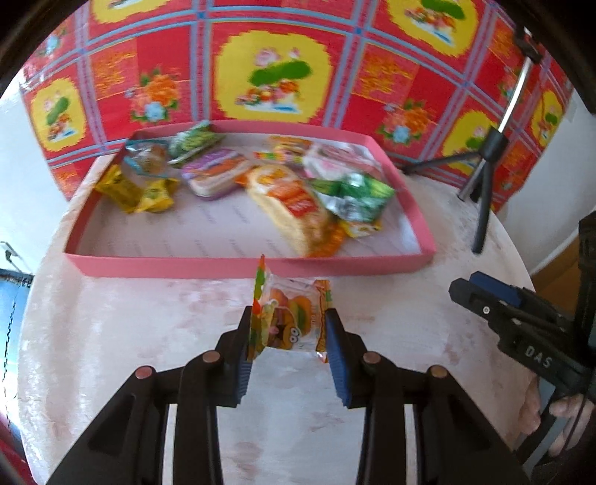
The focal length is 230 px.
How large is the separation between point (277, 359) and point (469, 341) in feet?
0.580

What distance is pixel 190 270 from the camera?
0.432 ft

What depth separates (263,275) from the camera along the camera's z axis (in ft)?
0.349

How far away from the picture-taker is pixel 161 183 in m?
0.162

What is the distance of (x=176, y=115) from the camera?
0.198 meters

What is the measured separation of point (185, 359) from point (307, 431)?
85 mm

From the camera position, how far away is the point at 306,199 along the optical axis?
0.560 ft

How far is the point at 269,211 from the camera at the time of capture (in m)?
0.174

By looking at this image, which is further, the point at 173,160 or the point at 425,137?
the point at 425,137

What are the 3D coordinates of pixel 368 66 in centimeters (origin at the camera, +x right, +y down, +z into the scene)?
(8.1, -19.2, 16.4)

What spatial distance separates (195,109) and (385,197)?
0.214 meters

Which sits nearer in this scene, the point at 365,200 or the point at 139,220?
the point at 365,200

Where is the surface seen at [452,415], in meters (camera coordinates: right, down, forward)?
(0.052, 0.051, 0.044)

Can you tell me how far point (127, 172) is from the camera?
0.589 feet

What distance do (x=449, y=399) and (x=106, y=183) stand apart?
25.4 centimetres

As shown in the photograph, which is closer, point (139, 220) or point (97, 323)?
point (97, 323)

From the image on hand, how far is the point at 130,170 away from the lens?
179 mm
